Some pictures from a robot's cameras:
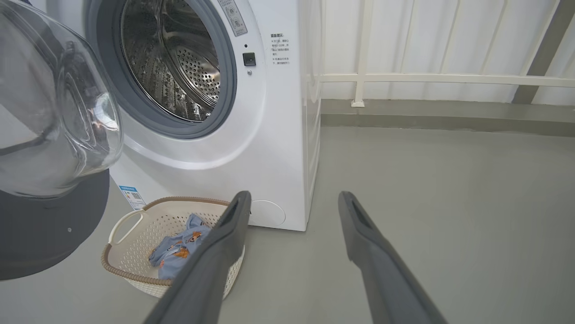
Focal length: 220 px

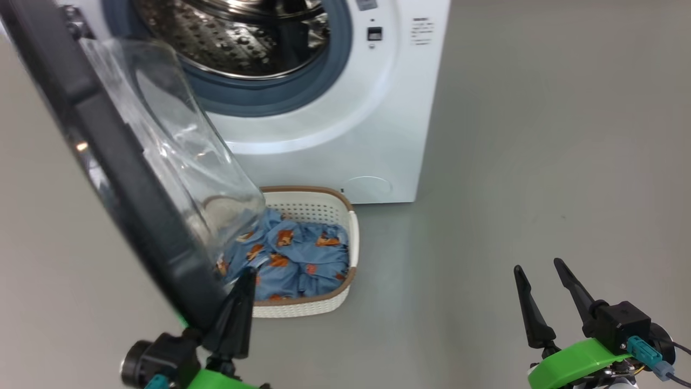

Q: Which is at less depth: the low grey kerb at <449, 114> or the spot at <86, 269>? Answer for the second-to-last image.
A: spot at <86, 269>
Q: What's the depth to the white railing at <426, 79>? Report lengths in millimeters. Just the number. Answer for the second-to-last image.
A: 1078
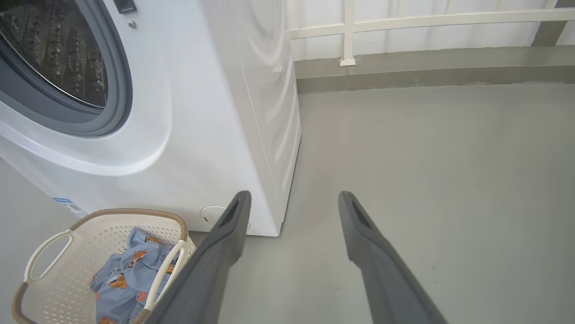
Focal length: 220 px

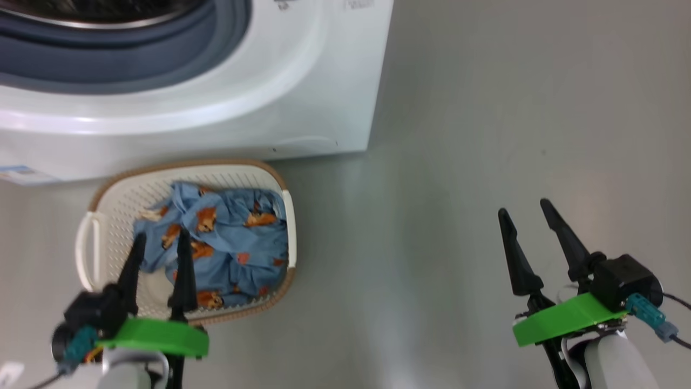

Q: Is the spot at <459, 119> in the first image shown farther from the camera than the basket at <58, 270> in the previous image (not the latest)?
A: Yes
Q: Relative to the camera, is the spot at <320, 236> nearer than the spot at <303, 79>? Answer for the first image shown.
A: No
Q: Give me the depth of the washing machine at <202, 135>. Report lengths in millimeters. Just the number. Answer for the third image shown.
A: 312
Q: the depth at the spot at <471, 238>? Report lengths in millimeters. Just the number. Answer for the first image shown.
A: 583
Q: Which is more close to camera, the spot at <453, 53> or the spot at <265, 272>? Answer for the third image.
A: spot at <265, 272>
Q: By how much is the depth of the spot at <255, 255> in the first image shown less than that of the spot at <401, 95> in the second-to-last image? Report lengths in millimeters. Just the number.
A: 289
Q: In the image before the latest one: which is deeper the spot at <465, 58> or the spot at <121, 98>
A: spot at <465, 58>
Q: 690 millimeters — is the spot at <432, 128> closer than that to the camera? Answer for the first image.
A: No
